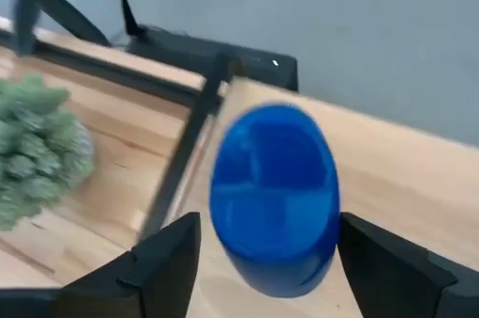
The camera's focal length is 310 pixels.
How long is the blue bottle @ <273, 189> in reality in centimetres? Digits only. 6.5
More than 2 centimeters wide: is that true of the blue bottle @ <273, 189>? Yep.
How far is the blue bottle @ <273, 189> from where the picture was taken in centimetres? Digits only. 9.0
